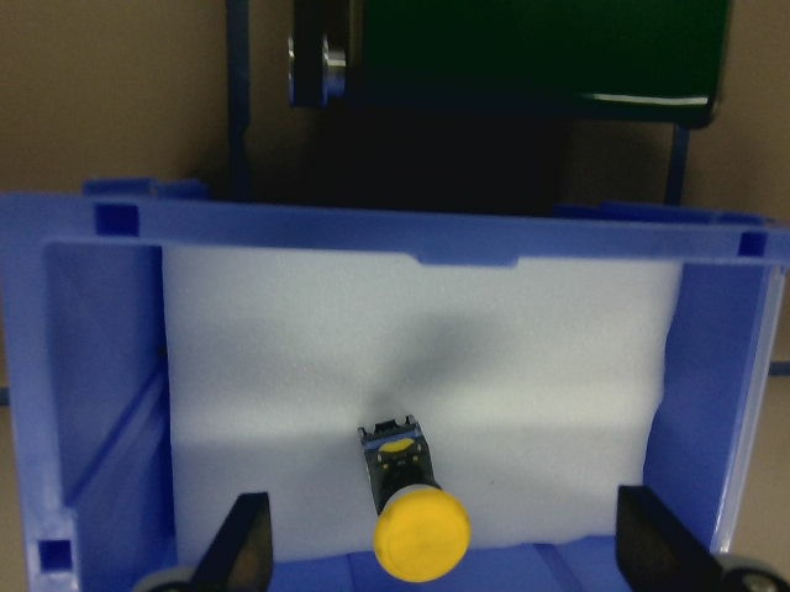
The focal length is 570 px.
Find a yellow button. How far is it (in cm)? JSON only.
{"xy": [424, 529], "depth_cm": 23.3}
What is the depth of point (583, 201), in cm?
32.6
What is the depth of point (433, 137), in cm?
30.4
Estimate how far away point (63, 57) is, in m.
0.27
